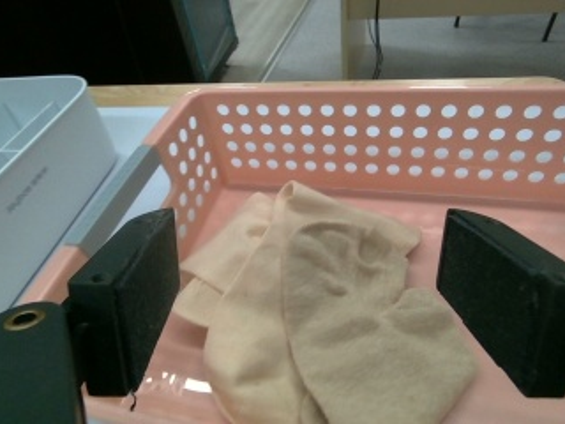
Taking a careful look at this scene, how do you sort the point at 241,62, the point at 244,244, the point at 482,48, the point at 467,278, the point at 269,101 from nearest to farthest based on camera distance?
the point at 467,278
the point at 244,244
the point at 269,101
the point at 482,48
the point at 241,62

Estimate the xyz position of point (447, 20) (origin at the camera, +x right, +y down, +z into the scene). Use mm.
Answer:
(880, -1022, 2043)

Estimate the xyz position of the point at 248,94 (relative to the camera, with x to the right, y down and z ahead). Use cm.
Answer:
(-2.4, -8.0, 26.2)

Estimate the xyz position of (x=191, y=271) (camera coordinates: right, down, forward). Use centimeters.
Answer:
(-5.3, 3.5, 22.4)

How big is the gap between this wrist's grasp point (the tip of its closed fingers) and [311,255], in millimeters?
110

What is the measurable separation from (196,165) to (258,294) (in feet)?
0.365

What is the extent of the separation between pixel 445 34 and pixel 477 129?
2.017 m

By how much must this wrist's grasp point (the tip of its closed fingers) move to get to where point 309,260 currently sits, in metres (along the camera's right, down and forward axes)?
(0.008, 0.021, 0.107)

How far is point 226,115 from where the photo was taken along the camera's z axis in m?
0.276

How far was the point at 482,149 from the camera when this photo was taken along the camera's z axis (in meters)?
0.246

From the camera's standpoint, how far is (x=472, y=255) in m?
0.087

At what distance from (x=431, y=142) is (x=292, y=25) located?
2305 mm

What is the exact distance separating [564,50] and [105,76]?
1.923 metres

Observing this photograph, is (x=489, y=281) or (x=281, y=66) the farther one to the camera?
(x=281, y=66)

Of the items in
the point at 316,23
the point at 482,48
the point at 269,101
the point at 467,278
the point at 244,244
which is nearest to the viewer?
the point at 467,278

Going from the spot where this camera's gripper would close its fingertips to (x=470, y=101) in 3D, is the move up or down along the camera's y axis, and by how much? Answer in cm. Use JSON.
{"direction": "up", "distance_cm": 7.2}

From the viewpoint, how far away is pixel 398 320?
20.0cm

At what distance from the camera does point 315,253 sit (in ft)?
0.724

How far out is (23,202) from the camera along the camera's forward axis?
263mm

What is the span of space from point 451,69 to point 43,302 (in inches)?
75.47

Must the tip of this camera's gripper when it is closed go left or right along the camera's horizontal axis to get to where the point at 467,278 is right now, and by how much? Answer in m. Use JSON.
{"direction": "right", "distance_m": 0.035}

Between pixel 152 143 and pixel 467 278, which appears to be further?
pixel 152 143

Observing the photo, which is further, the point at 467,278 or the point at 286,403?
the point at 286,403

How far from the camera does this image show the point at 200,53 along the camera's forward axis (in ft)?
5.354

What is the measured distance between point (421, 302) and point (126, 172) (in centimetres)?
17.6

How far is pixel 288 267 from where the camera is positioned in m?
0.216

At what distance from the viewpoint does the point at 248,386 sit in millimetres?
186
